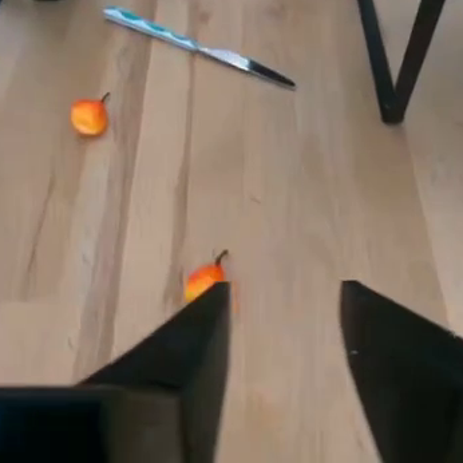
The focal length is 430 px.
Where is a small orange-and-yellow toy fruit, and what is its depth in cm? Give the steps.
Location: (88, 117)
Edge pixels: (90, 99), (90, 135)
Apparent size = 135 − 99 = 36 px
Physical size ≈ 3.1 cm
Depth = focal length × physical size ÷ apparent size = 430 × 3.1 ÷ 36 = 37.0 cm
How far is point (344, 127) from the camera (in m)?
0.380
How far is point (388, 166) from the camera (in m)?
0.359
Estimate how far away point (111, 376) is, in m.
0.060
